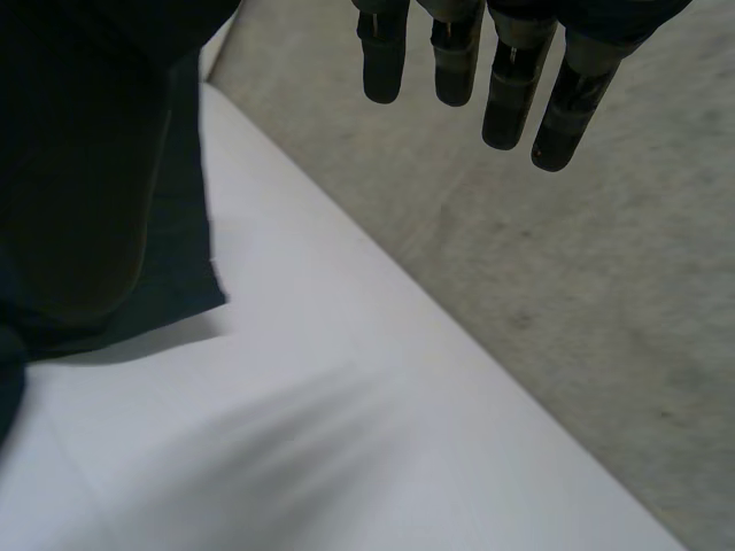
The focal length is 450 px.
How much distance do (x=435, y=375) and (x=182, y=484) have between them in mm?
320

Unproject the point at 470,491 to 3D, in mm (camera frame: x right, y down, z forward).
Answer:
(95, 196, 400)

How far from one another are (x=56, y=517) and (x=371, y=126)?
26.05 inches

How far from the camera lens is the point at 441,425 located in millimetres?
454

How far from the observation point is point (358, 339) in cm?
48.9

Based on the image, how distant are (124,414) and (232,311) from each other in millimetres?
147

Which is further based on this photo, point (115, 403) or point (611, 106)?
point (611, 106)

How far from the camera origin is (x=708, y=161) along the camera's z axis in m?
0.52

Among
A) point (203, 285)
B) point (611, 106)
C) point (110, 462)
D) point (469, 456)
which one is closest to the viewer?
point (110, 462)

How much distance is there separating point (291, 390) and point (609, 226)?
453 millimetres

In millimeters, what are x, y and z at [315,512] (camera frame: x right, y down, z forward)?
(-32, 159, 296)

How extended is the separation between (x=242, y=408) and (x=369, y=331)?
0.21 m

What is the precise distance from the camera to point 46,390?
26.3cm

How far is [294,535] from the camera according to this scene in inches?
10.86

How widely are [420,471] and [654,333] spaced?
14.51 inches

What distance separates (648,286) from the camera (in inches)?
21.91

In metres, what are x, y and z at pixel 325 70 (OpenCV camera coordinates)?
(-0.066, -0.352, 0.788)

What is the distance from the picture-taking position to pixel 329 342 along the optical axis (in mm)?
455

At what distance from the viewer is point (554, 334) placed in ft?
2.03

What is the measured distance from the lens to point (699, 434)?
539 mm

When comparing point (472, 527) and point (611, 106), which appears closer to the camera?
point (472, 527)

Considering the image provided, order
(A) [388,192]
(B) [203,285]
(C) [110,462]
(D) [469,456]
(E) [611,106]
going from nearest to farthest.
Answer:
(C) [110,462] < (B) [203,285] < (D) [469,456] < (E) [611,106] < (A) [388,192]

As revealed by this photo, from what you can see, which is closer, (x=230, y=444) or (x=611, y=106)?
(x=230, y=444)
